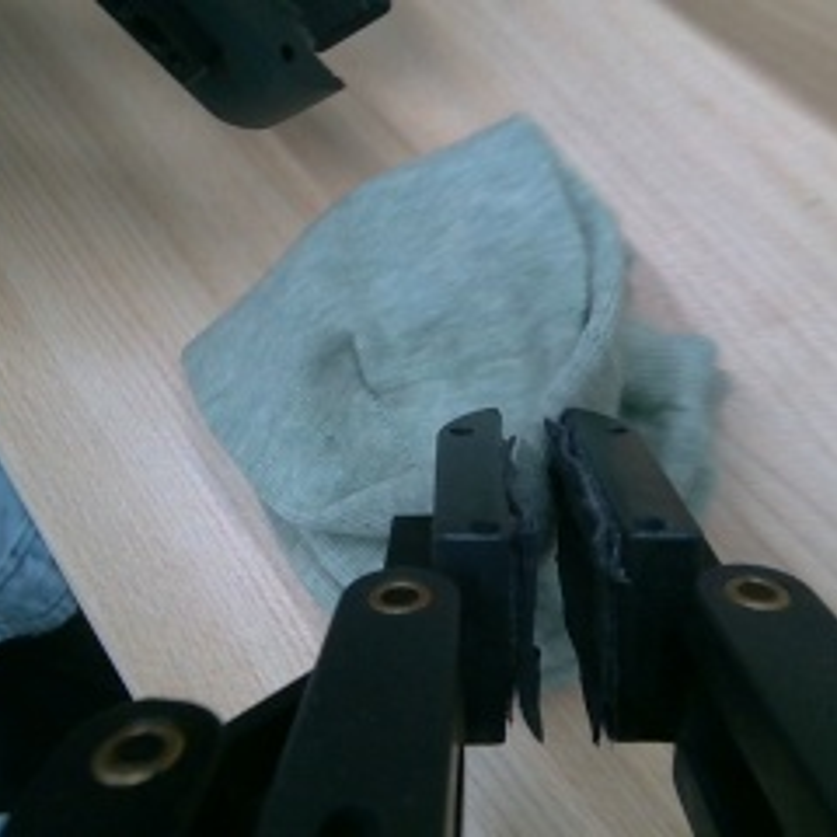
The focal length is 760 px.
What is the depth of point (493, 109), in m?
0.167
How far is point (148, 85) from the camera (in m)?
0.188
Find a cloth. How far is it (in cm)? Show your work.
Position in the image: (434, 312)
Edge pixels: (267, 501), (623, 288)
Size in pixels = sqrt((623 - 267)^2 + (501 - 288)^2) = 415 px
Real size ≈ 6.1 cm
Depth = focal length * real size / size in pixels = 760 * 6.1 / 415 = 11.2 cm
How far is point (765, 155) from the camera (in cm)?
15.2
